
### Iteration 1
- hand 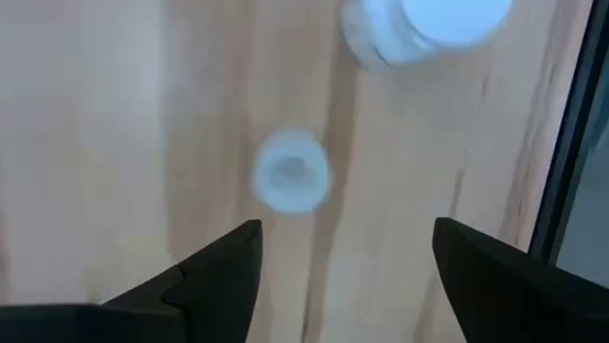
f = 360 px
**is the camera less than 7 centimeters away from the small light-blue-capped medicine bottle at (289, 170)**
no


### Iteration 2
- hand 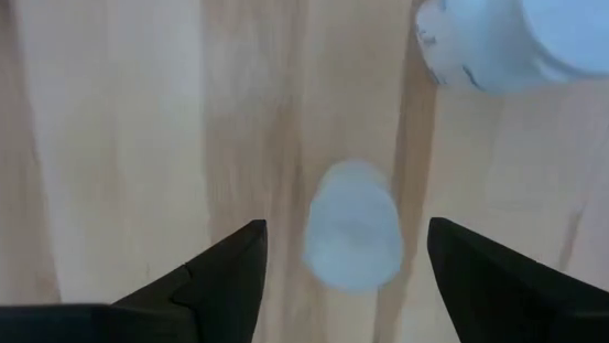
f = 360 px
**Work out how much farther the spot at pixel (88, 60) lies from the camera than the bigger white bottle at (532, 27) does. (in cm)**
9.9 centimeters

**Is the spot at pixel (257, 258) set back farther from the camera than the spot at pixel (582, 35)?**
yes

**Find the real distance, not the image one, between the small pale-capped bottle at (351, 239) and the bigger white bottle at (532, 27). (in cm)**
7.0 centimeters


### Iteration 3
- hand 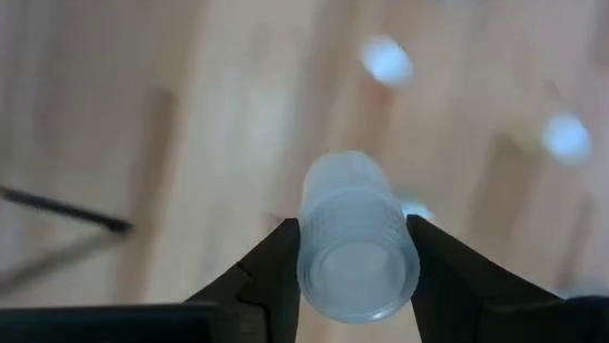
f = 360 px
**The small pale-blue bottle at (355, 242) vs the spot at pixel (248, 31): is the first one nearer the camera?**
yes


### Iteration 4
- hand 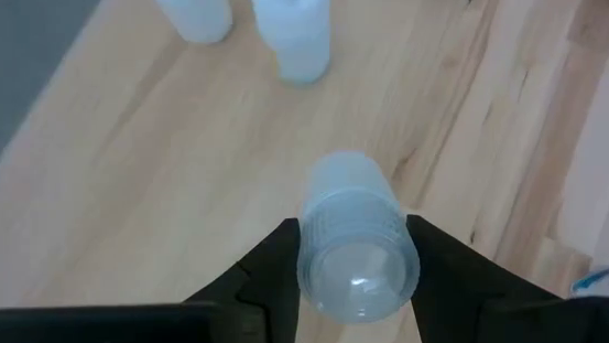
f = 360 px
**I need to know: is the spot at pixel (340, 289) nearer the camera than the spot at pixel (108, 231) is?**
yes

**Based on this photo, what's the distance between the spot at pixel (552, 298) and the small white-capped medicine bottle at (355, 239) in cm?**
4.0 centimeters

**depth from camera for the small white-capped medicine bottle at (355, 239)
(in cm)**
8.5 centimeters


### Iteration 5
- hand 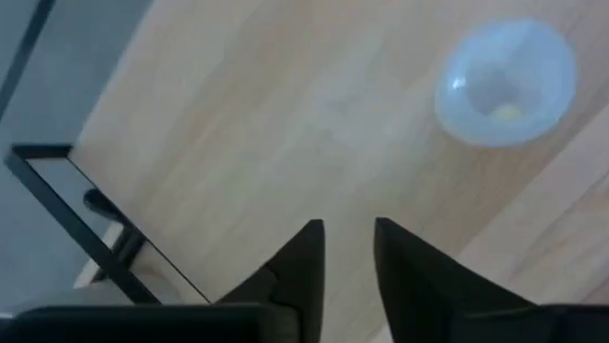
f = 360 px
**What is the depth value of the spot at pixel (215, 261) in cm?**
19.0 centimeters

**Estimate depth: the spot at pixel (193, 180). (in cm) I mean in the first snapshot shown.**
20.5 centimeters


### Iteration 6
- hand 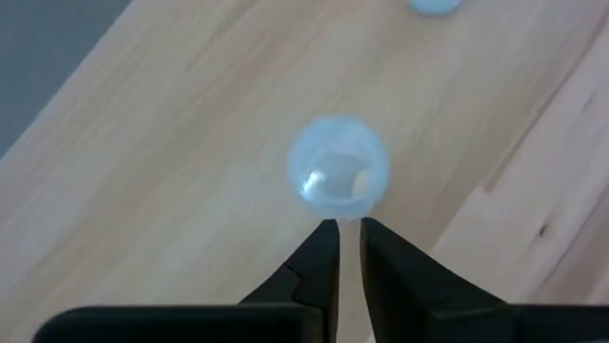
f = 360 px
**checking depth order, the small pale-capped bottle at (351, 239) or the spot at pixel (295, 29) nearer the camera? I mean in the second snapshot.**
the small pale-capped bottle at (351, 239)

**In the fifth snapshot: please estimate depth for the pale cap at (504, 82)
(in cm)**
14.0 centimeters

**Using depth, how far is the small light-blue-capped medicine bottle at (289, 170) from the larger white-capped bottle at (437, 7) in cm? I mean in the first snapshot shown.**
7.9 centimeters

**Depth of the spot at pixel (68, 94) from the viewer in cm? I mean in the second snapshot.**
17.3 centimeters

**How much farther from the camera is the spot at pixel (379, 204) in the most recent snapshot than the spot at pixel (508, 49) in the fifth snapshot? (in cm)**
2.6 centimeters

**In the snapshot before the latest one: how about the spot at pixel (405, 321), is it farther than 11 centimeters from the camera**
no

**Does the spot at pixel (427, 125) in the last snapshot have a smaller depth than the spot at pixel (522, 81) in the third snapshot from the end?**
yes

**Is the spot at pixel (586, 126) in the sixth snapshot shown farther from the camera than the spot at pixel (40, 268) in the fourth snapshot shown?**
yes

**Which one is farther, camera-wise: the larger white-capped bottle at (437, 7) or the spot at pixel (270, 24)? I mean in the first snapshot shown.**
the spot at pixel (270, 24)

